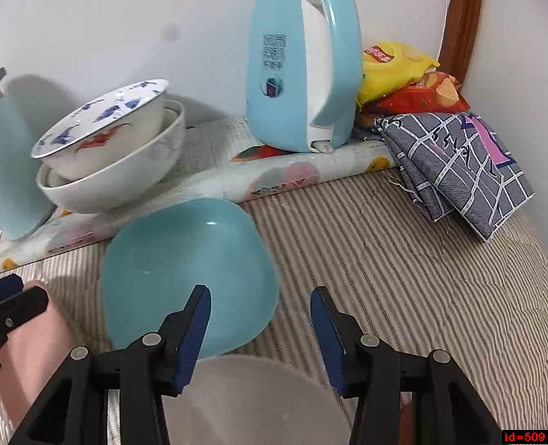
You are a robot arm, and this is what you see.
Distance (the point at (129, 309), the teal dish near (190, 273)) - 65 millimeters
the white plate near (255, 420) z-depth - 119 millimeters
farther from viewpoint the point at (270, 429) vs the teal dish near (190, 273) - The teal dish near (190, 273)
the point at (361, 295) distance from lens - 204 millimeters
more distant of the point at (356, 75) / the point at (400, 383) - The point at (356, 75)
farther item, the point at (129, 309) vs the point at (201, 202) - The point at (201, 202)
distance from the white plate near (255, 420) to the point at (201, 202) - 187 millimeters
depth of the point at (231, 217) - 225 millimeters
